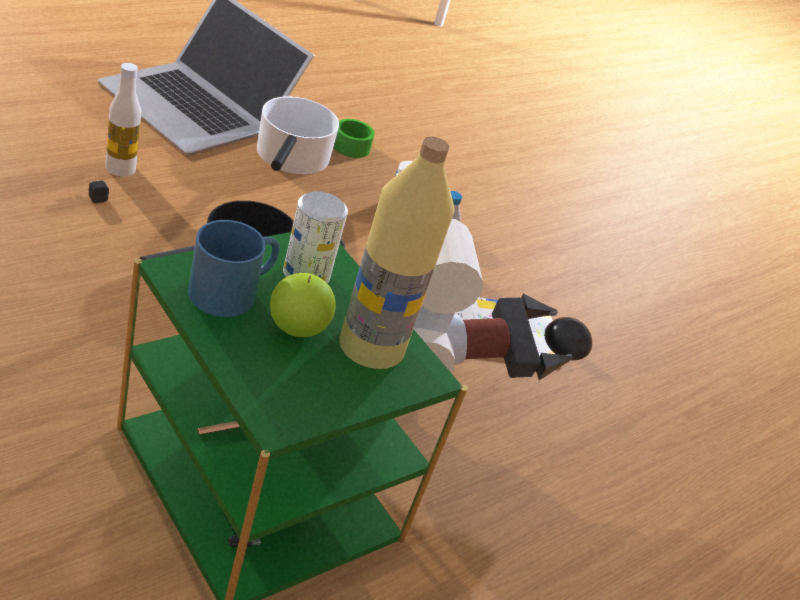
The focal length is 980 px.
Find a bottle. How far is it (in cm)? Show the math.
Location: (399, 260)
Edges: (367, 240), (435, 263)
Apparent size = √((435 − 367)² + (263 − 240)²) = 72 px
Real size ≈ 8.5 cm
Depth = focal length × real size / apparent size = 980 × 8.5 / 72 = 115.7 cm
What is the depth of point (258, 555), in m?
1.368
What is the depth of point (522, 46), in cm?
299.5
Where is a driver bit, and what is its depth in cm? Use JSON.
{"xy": [217, 427], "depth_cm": 130.8}
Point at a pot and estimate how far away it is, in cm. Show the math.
Location: (299, 124)
Edges: (259, 129), (334, 141)
Apparent size = √((334 − 259)² + (141 − 129)²) = 76 px
Real size ≈ 16.4 cm
Depth = focal length × real size / apparent size = 980 × 16.4 / 76 = 211.5 cm
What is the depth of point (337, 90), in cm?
248.6
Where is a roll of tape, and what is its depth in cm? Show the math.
Location: (354, 138)
Edges: (337, 134), (372, 142)
Apparent size = √((372 − 337)² + (142 − 134)²) = 36 px
Real size ≈ 8.2 cm
Depth = focal length × real size / apparent size = 980 × 8.2 / 36 = 223.2 cm
